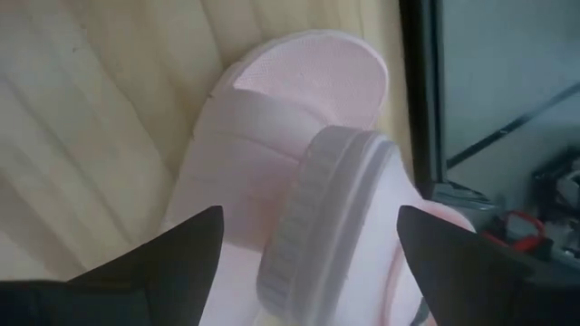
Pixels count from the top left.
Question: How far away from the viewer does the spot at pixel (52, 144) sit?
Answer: 5.5 inches

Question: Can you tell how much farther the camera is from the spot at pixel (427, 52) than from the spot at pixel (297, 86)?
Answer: 1.6 inches

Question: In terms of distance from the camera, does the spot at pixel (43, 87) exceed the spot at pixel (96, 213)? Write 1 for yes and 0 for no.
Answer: 0

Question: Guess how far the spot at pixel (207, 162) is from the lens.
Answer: 5.8 inches

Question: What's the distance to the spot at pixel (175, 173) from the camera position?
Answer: 6.7 inches

